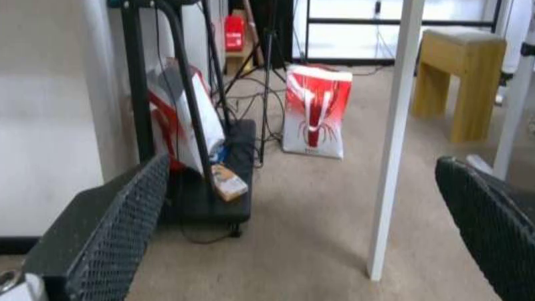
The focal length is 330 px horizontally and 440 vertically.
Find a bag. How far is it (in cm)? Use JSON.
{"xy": [317, 91], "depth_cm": 145.4}
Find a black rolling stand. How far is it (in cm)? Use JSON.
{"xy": [195, 202], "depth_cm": 109.7}
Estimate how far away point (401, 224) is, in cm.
114.3
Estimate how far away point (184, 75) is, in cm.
97.5
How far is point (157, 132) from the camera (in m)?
1.179
